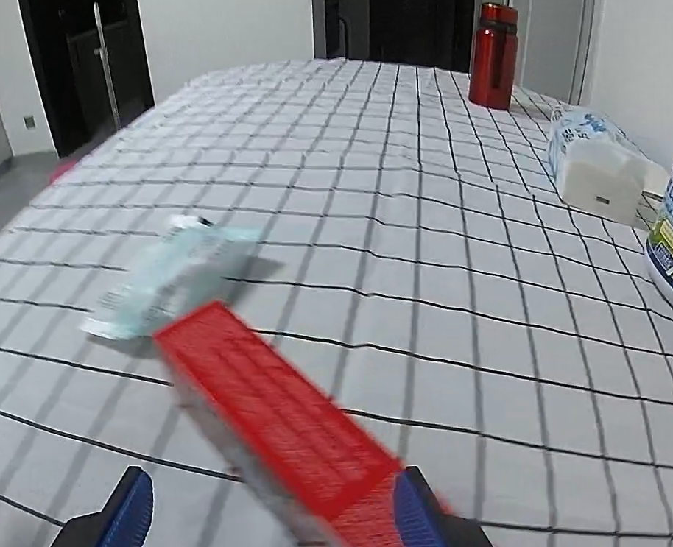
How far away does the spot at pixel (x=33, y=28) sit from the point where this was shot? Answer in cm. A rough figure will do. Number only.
204
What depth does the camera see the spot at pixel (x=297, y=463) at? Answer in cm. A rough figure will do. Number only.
14
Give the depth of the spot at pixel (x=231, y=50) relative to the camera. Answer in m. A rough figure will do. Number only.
2.10
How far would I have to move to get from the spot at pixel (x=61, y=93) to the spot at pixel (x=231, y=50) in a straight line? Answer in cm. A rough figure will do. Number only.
129
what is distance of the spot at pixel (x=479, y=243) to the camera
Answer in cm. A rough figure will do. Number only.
35
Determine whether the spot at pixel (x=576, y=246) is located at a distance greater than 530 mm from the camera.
no
